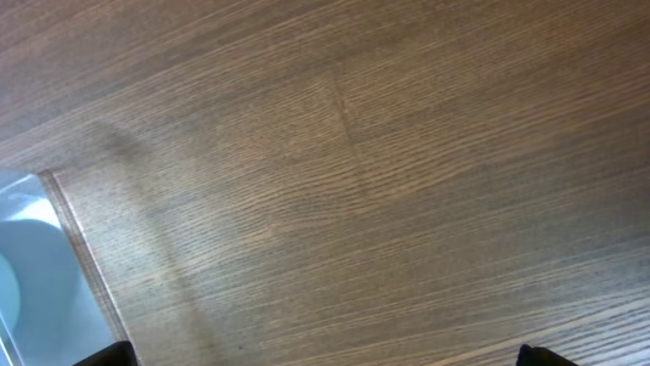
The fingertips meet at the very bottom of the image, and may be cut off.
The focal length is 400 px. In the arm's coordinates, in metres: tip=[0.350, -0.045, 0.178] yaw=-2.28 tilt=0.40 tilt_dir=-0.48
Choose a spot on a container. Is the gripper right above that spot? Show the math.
Container: pixel (30, 327)
Where the gripper would land: (363, 255)
Offset right in the picture ~ -0.272 m
Offset up in the picture ~ -0.066 m
Picture right, in the arm's axes = (cos(yaw), sin(yaw)) = (cos(-2.28), sin(-2.28)) = (-0.651, -0.759)
Picture up, in the arm's axes = (-sin(yaw), cos(yaw)) = (0.759, -0.651)
Move = offset right * picture right + offset up * picture up = -0.272 * (-0.651, -0.759) + (-0.066) * (0.759, -0.651) = (0.127, 0.249) m
Goal = tip + move = (0.350, -0.045) + (0.127, 0.249) = (0.477, 0.204) m
Distance to move = sqrt(0.127**2 + 0.249**2) = 0.280 m
Lined up (within 0.02 m)? 0.280 >= 0.02, so no
